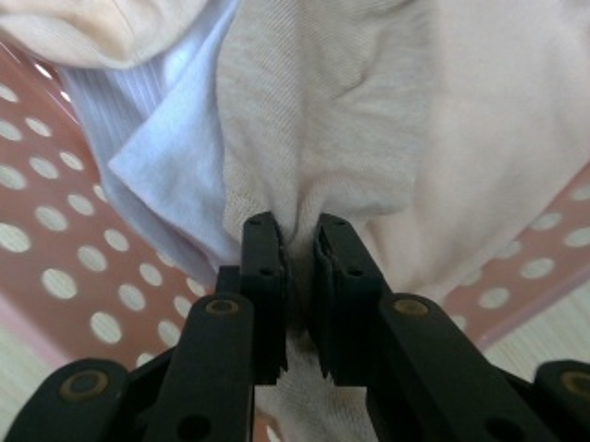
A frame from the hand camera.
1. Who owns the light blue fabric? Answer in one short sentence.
I can't tell from the photo who owns it.
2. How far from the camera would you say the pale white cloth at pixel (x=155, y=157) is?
About 9.0 cm.
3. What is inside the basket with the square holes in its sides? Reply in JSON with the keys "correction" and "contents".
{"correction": "The holes in the basket's sides are rounded, not square.", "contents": "soft fabric items in beige, light blue and cream"}
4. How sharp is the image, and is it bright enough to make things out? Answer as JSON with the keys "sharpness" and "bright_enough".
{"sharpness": "somewhat soft and grainy", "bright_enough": true}
